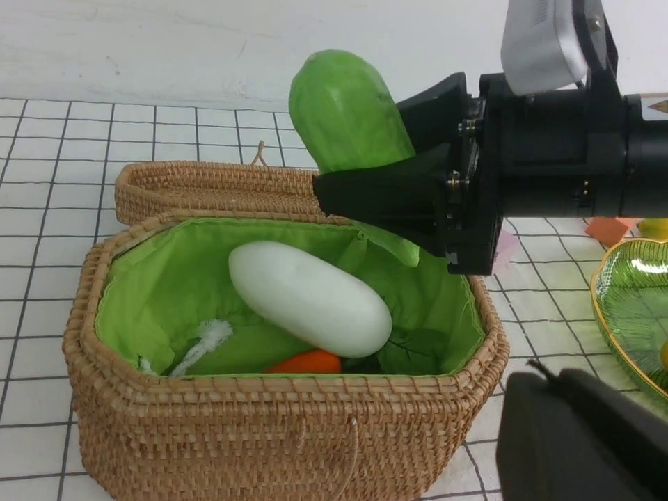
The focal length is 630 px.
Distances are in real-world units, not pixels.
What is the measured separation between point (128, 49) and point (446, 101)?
0.503 metres

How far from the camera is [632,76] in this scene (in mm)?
896

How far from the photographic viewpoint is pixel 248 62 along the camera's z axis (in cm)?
74.7

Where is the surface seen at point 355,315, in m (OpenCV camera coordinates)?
(0.015, 0.046, 0.442)

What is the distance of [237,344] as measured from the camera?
1.608 feet

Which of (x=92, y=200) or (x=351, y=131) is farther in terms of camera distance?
(x=92, y=200)

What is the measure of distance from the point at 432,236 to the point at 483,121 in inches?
2.31

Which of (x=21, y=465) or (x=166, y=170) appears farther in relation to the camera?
(x=166, y=170)

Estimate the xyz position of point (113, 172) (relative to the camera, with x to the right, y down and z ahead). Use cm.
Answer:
(-23.3, -8.3, 65.5)

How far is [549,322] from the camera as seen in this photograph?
1.981ft

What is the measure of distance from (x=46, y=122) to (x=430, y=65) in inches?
18.35

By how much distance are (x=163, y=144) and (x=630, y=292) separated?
1.726 ft

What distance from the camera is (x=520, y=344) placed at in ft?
1.894

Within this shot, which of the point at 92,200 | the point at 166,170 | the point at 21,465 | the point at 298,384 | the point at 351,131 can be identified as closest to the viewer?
the point at 351,131

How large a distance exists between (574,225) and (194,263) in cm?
46.8

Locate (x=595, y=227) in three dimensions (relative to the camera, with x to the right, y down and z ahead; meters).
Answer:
(0.284, -0.025, 0.702)

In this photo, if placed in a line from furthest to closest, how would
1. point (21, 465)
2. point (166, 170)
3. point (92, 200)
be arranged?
point (92, 200) → point (166, 170) → point (21, 465)

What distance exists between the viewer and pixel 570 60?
0.226 metres

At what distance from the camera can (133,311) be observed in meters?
0.423

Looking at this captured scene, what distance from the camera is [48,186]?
0.623m

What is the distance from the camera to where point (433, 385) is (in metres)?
0.368

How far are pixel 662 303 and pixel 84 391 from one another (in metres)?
0.564
